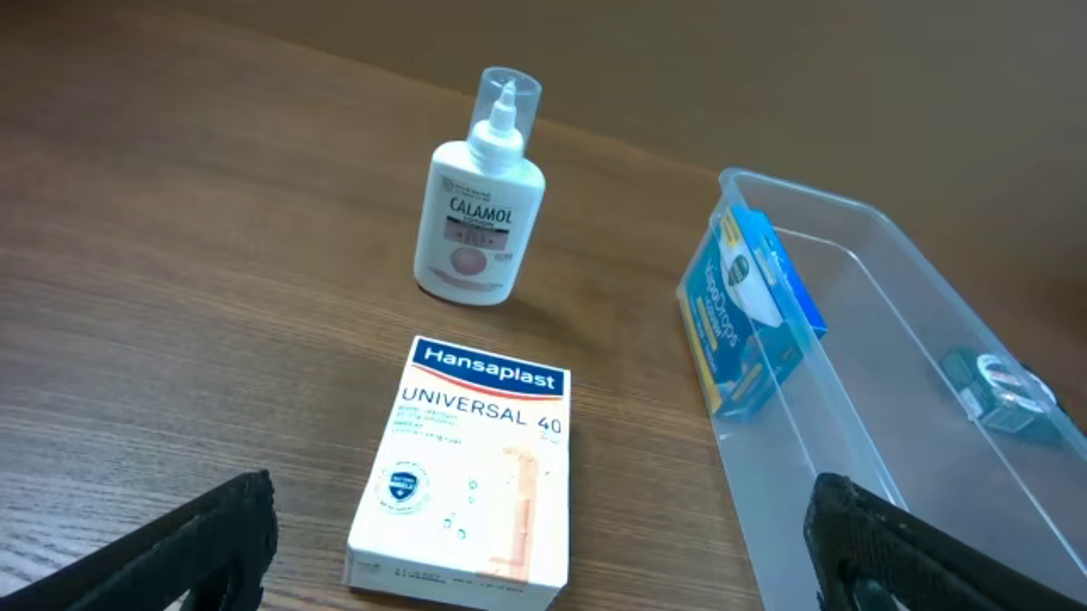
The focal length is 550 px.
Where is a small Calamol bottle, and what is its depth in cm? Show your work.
Location: (476, 202)
Opposite edges: (462, 304), (509, 70)
Size in the image = √((509 - 462)² + (304 - 70)²) = 239 px
Real size ≈ 13.9 cm
Distance from the camera = focal length · real size / size in the image = 550 · 13.9 / 239 = 32.0 cm
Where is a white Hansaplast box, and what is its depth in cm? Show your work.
Location: (467, 467)
Opposite edges: (374, 460), (568, 493)
Size in the image = √((568 - 374)² + (493 - 460)²) = 197 px
Real size ≈ 8.0 cm
Distance from the camera = focal length · real size / size in the image = 550 · 8.0 / 197 = 22.3 cm
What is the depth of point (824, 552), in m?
0.09
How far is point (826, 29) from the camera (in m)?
0.52
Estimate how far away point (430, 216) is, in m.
0.31
